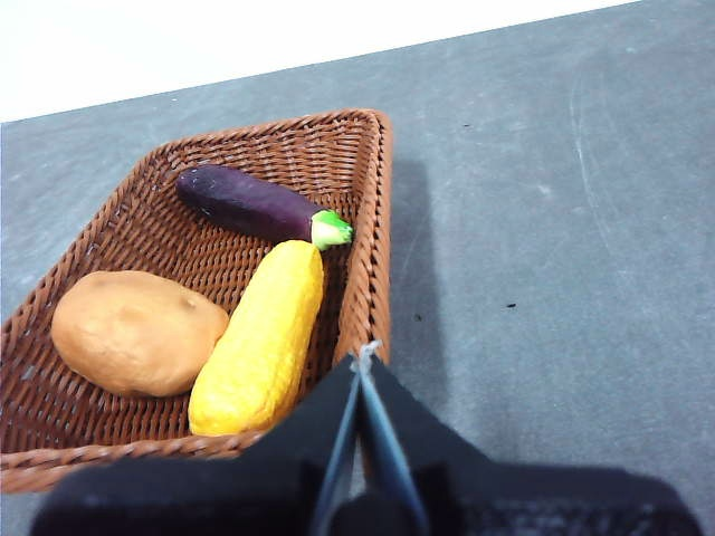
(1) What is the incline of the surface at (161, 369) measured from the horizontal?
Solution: 68 deg
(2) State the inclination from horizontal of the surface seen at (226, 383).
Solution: 6 deg
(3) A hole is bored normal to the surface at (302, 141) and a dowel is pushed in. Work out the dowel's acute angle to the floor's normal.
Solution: 73 deg
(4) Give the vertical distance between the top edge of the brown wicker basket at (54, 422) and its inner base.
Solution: 0.056 metres
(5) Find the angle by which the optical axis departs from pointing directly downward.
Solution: 52 deg
